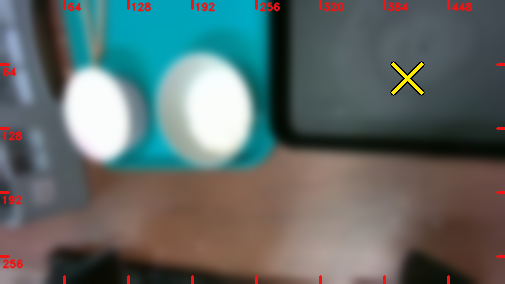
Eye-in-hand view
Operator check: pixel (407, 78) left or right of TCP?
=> right
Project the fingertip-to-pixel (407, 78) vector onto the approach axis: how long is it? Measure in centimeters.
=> approximately 20.8 centimetres
